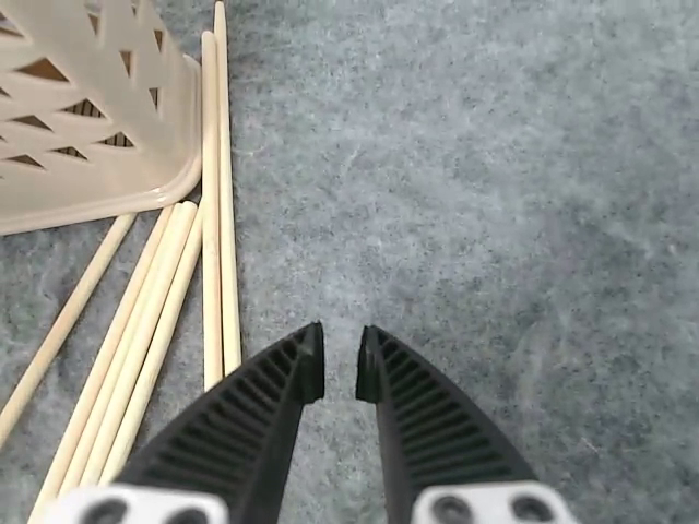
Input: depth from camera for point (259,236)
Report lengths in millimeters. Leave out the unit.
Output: 183
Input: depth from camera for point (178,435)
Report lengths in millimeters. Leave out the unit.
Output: 88
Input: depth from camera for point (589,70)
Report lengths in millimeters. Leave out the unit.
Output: 184
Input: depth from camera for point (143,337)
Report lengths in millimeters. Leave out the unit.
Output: 171
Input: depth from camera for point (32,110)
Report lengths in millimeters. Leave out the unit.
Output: 139
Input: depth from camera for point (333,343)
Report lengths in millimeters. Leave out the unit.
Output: 167
